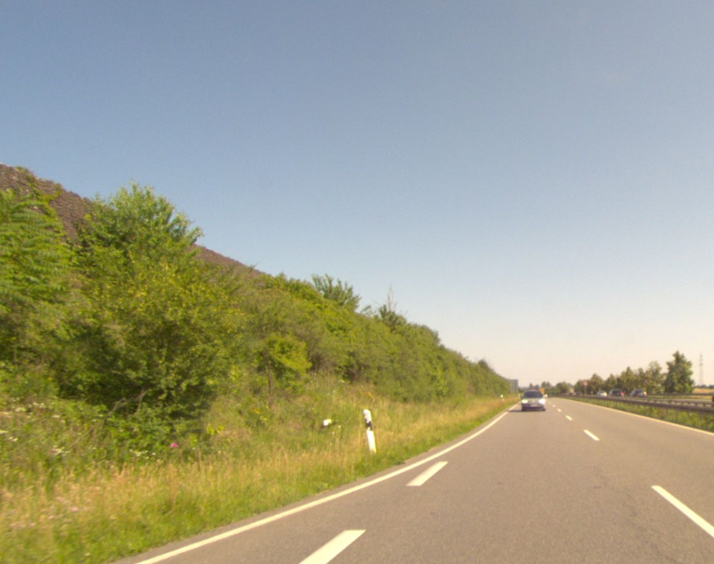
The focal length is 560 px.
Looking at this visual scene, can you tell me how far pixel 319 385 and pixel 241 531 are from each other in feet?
45.6

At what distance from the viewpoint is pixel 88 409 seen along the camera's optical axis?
43.9 feet

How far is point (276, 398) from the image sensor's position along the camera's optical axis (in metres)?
18.9

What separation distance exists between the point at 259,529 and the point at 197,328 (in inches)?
218

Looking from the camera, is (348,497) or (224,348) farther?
(224,348)

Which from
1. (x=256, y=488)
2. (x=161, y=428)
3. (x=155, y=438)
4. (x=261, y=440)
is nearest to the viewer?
(x=256, y=488)

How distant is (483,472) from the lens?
10.7 m

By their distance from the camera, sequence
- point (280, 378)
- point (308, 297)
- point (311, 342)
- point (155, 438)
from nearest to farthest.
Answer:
1. point (155, 438)
2. point (280, 378)
3. point (311, 342)
4. point (308, 297)

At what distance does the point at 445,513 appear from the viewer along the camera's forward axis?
288 inches

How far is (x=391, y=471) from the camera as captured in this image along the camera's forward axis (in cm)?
1168

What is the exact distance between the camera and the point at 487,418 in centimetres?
2786

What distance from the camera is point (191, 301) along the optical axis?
44.7 ft

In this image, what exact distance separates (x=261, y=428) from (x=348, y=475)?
5.96 metres

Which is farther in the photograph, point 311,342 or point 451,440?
point 311,342

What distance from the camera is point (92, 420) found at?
1273 centimetres

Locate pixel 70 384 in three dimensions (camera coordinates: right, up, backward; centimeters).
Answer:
(-543, -220, -1329)

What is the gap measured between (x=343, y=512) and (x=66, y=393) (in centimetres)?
781

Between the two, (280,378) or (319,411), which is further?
(280,378)

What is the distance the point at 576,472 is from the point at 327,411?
11.1 meters

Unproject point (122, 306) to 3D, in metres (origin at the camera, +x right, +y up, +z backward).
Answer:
(-4.50, -0.65, -13.61)

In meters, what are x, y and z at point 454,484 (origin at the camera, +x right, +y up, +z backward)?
(1.64, -3.53, -9.52)

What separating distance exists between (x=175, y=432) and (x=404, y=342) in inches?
817

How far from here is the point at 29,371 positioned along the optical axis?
13707 mm
